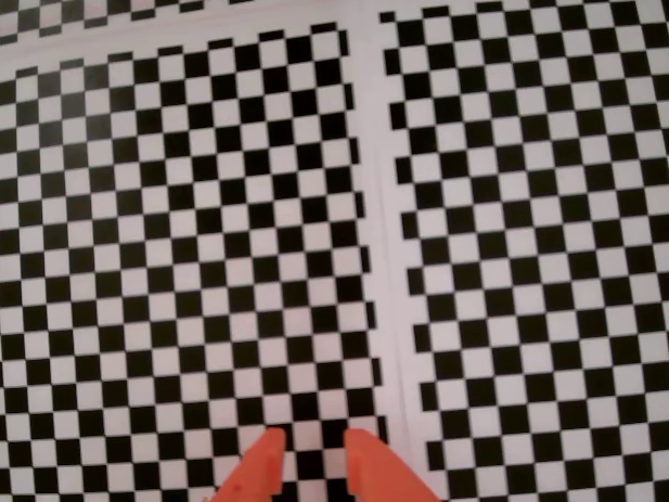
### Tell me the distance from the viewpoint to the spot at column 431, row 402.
Depth: 9.7 cm.

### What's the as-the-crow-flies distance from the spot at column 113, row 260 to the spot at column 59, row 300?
Best guess: 1.9 cm.

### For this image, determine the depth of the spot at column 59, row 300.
Approximately 10.2 cm.

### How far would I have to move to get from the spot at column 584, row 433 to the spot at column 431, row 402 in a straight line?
4.0 cm or so.

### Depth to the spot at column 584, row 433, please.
Its depth is about 9.6 cm.

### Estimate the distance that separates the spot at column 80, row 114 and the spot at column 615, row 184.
About 14.4 cm, straight-line.

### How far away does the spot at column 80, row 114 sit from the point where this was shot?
Looks like 10.4 cm.

